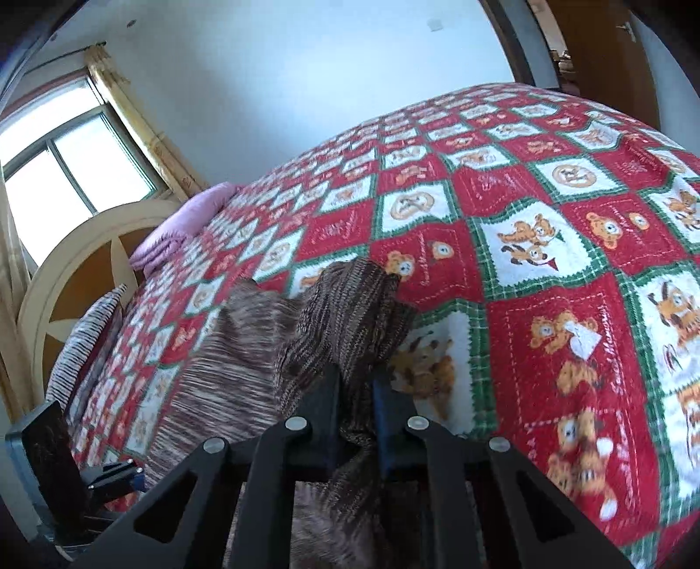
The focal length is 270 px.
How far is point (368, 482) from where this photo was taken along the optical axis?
3.73 inches

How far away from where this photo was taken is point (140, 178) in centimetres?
128.5

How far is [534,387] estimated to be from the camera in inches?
4.04

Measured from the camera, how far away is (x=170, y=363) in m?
0.330

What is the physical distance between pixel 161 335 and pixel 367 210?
1.433ft

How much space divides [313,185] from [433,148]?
27.4 cm

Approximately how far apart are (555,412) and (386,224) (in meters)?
0.220

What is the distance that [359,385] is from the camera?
0.111 m

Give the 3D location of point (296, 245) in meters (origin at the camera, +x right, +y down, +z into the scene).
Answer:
(-0.070, -0.070, 0.328)

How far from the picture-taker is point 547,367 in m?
0.105

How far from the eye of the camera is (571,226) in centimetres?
14.2

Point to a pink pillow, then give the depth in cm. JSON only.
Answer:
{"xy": [175, 237], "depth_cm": 91.4}

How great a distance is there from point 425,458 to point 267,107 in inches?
84.34

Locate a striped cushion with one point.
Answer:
[83, 333]

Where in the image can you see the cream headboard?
[66, 272]

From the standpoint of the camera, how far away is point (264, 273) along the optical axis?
33.0cm

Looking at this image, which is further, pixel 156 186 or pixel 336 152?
pixel 156 186

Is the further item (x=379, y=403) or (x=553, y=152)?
(x=553, y=152)

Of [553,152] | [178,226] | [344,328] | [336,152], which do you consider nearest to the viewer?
[344,328]

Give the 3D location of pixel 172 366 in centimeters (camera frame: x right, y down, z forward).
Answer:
(-26.6, 9.7, 32.3)

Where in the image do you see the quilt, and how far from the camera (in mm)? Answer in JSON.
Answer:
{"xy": [547, 245], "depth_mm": 147}
